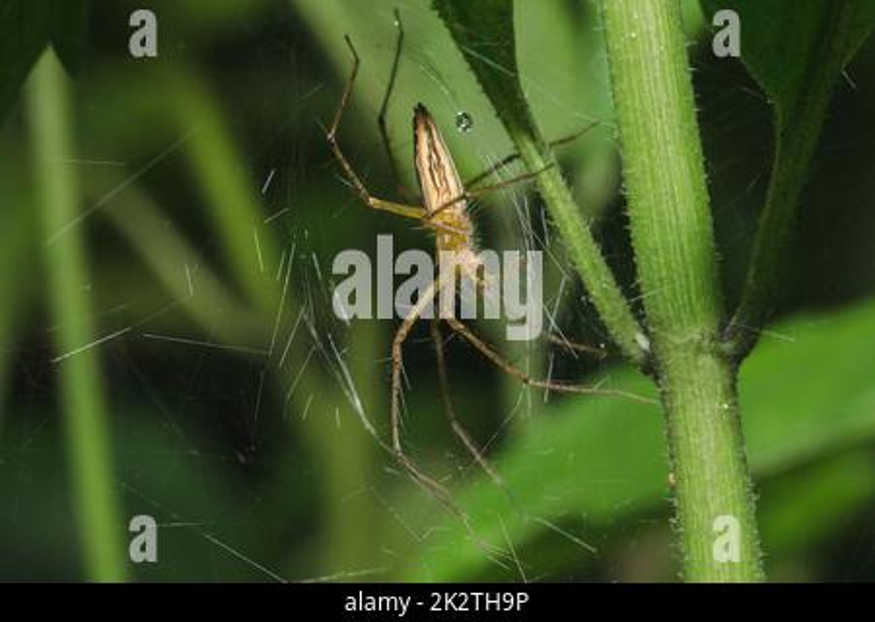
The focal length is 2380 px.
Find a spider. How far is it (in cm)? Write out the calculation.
Position in the image: (448, 241)
Edge pixels: (397, 12), (463, 514)
Size in the image = sqrt((463 - 397)^2 + (514 - 12)^2) = 506 px
True size: about 2.8 cm
Depth = focal length * true size / size in the image = 2380 * 2.8 / 506 = 13.2 cm
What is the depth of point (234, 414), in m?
0.160
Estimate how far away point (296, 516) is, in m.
0.185
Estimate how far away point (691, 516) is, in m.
0.117
